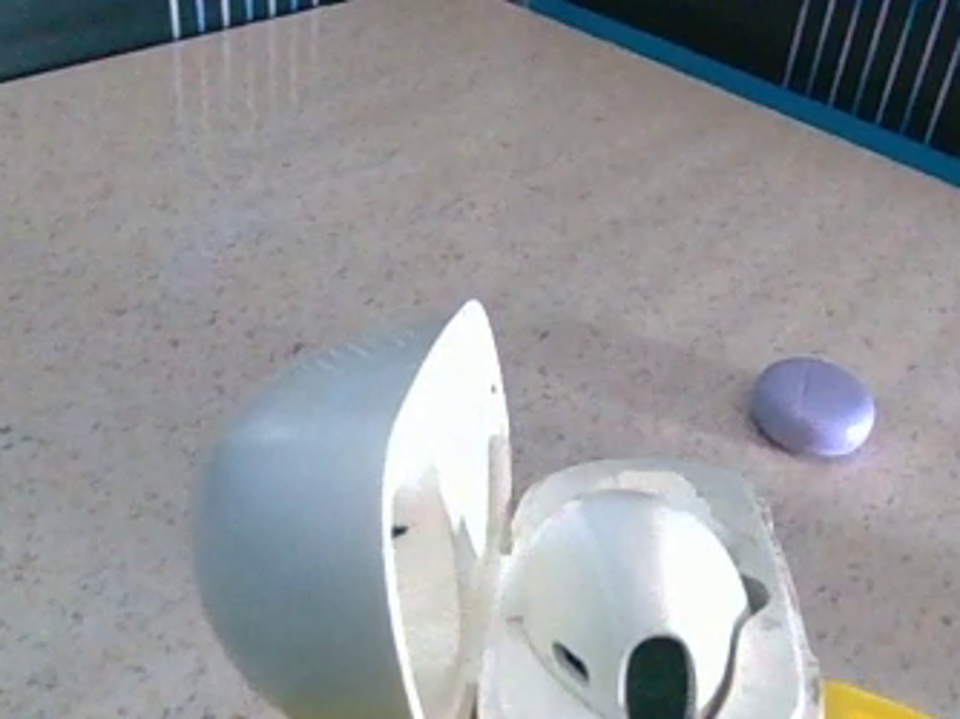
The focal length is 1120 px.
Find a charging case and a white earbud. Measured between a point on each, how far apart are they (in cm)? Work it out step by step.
Charging case: at (360, 533), depth: about 5.9 cm
White earbud: at (628, 596), depth: about 6.2 cm
Offset in the image plane: about 1.5 cm
Depth offset = 6.2 - 5.9 = 0.3 cm
Distance = sqrt(offset in the image plane^2 + depth offset^2) = sqrt(1.5^2 + 0.3^2) = 1.5 cm
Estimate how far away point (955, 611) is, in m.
0.390
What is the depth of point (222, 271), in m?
0.486
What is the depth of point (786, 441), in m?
0.444
